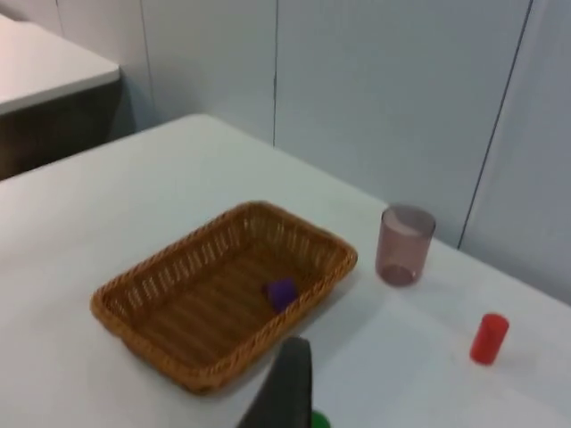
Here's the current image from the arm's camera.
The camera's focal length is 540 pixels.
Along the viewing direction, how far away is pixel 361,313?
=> Close to 69.9 cm.
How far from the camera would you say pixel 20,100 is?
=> That's 117.2 cm.
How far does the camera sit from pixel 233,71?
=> Estimated at 105.8 cm.
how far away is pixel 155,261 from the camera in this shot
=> Around 67.0 cm.
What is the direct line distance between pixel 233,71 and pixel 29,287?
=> About 56.4 cm, straight-line.
